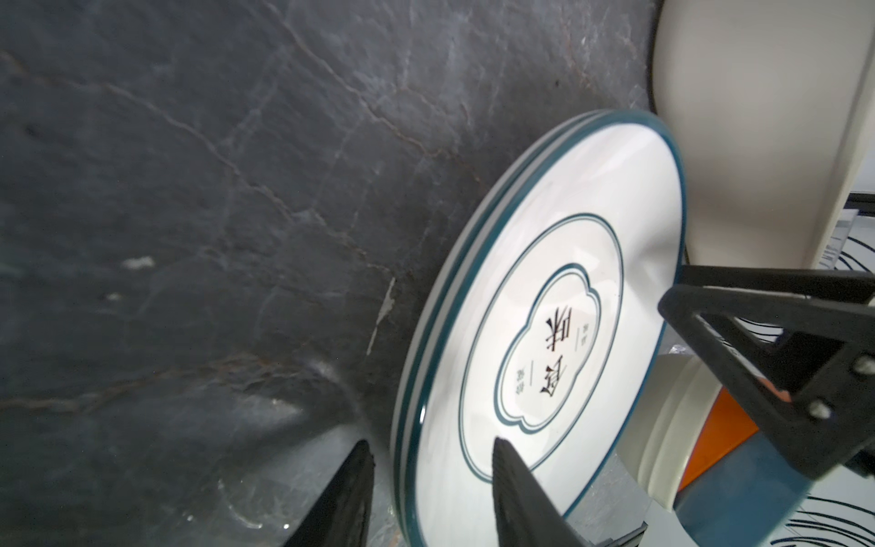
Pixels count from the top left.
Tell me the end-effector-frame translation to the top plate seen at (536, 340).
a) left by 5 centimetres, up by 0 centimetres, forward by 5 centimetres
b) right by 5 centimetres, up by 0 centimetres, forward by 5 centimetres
b) right by 5 centimetres, up by 0 centimetres, forward by 5 centimetres
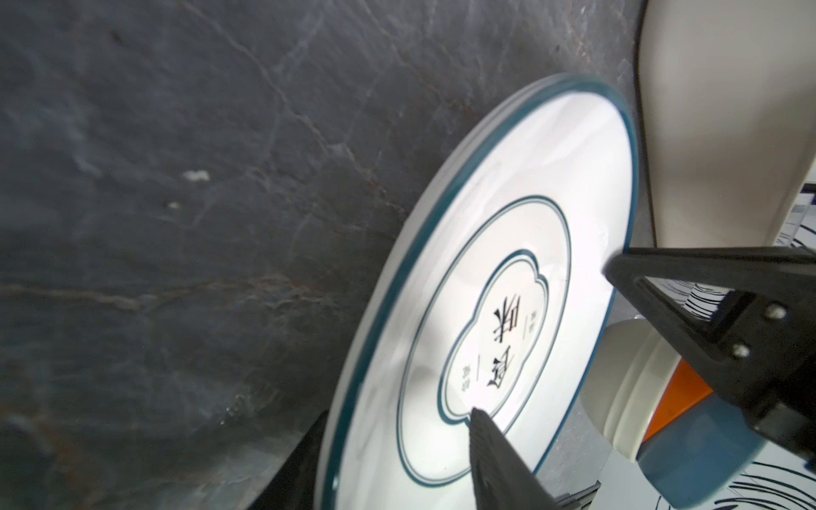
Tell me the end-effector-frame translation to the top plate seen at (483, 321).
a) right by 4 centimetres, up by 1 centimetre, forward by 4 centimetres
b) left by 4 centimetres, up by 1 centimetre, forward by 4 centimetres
a) right by 4 centimetres, up by 1 centimetre, forward by 4 centimetres
